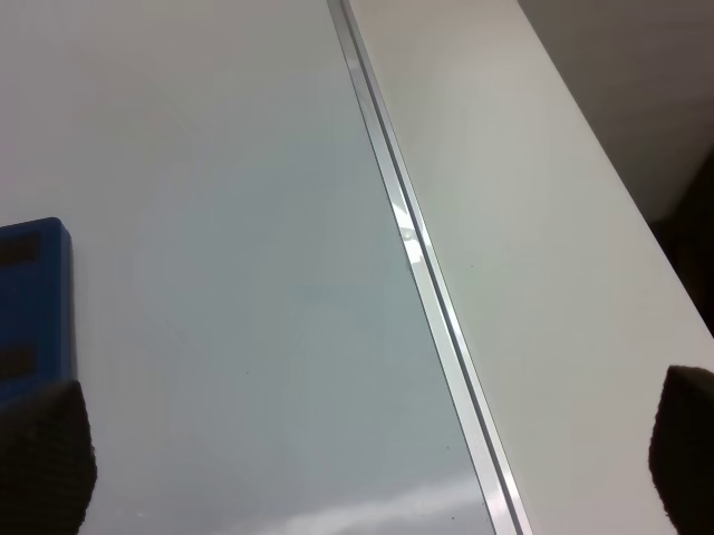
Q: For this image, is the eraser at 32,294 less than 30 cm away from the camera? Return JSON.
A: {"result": false}
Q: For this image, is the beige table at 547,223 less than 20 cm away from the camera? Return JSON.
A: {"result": false}
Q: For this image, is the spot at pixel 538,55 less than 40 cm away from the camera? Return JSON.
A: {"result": false}
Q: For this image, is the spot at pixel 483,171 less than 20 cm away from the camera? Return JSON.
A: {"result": false}
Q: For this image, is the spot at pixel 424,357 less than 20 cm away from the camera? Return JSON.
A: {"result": false}
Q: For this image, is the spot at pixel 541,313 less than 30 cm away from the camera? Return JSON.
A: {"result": false}
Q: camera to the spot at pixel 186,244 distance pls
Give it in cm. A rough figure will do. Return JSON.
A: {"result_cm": 44}
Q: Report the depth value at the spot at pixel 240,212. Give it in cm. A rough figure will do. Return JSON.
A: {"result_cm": 46}
